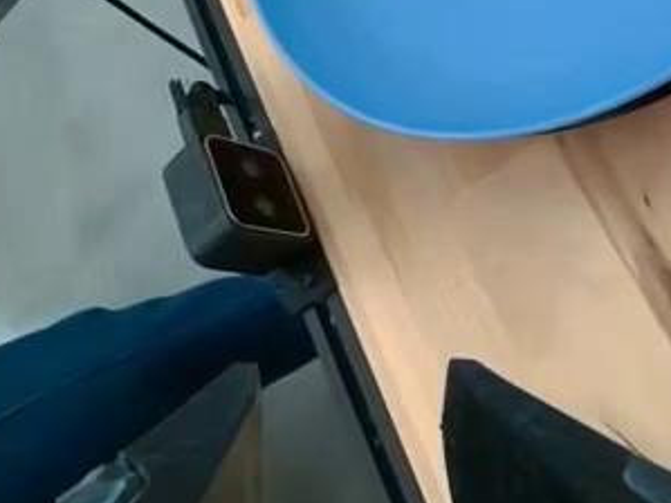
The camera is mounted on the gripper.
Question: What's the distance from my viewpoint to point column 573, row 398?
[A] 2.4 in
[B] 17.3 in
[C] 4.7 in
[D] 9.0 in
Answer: D

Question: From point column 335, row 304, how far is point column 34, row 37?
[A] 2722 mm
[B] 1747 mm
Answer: B

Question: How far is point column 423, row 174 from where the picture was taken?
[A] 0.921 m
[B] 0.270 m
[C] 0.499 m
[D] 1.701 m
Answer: B

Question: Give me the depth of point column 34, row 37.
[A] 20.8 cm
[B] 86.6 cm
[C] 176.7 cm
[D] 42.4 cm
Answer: C

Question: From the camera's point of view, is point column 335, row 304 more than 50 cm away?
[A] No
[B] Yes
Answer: A

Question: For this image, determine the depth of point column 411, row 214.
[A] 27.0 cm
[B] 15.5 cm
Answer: A

